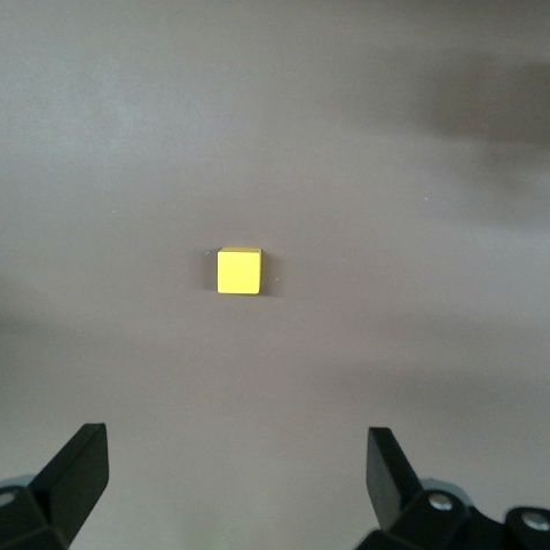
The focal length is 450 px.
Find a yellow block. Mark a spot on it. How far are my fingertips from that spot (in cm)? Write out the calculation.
Where the fingertips would meet: at (241, 438), depth ≈ 16.4 cm
Yellow block: at (238, 264), depth ≈ 52.4 cm
Ahead = object depth - fingertip depth = 52.4 - 16.4 = 36.0 cm
Right of the fingertips ≈ -2.7 cm
Down from the fingertips ≈ -7.5 cm
Straight-line distance = √(ahead² + right² + down²) = √(36.0² + (-2.7)² + (-7.5)²) = 36.9 cm
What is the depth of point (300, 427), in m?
0.611
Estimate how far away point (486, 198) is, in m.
0.546
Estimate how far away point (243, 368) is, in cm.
59.8
